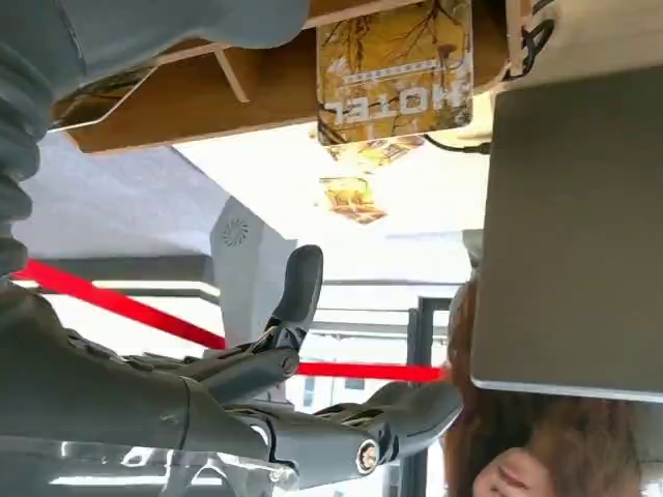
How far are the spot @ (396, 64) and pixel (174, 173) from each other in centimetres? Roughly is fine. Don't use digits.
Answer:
Two hundred twenty-eight centimetres.
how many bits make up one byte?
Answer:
eight
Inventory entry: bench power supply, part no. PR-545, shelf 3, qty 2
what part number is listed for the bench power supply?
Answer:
PR-545
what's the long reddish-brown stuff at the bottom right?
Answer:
a person's hair
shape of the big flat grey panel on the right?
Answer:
rectangular
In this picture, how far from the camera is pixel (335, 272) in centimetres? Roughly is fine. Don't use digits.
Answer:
Three hundred fifty-nine centimetres.
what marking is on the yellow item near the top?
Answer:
It has the word HOTEL in white letters over bare tree branches.
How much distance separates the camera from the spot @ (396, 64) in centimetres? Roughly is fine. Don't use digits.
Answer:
Fifteen centimetres.
